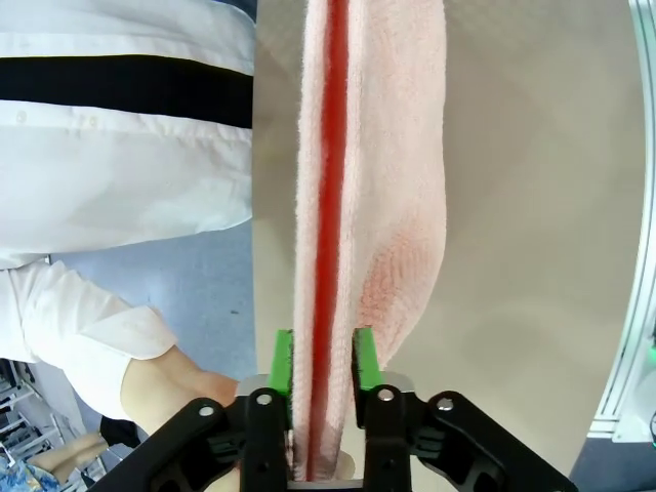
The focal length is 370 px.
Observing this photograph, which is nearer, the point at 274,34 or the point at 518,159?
the point at 518,159

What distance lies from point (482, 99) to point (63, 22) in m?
0.52

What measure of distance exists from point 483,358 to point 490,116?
0.34 meters

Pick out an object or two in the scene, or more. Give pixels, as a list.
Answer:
- towel (379, 154)

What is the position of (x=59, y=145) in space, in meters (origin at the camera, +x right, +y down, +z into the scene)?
(-0.282, -0.113, 0.310)

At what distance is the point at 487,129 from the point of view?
1.448 ft

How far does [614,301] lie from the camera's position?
40.9cm

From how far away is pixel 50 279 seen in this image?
0.35 metres

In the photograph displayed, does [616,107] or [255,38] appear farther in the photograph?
[255,38]

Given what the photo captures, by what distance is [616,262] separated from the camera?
40.1cm

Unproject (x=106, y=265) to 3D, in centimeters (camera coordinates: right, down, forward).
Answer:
(-144.8, 9.1, 214.4)

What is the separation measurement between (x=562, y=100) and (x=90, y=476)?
381.2 cm

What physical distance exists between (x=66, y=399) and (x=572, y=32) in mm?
4326

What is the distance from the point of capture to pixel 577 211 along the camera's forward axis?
41.4cm

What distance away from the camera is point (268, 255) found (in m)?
0.60

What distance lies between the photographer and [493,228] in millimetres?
463

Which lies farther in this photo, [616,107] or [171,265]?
[171,265]

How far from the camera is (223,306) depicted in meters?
1.79
